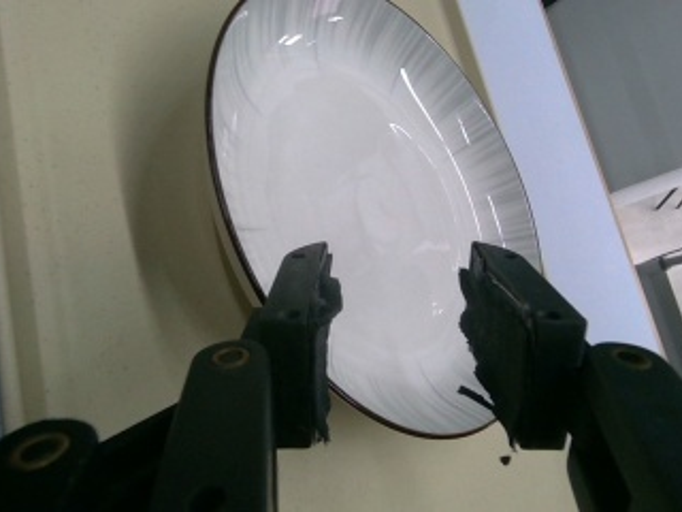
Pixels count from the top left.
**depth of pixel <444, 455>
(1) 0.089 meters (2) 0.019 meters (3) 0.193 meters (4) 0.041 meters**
3

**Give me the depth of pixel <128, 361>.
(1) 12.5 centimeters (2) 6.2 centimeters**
1

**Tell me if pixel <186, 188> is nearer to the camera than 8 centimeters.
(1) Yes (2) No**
2

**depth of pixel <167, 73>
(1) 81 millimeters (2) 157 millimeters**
2

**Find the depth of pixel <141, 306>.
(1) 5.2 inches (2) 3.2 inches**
1

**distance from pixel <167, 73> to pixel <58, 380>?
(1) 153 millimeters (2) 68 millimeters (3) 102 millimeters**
3

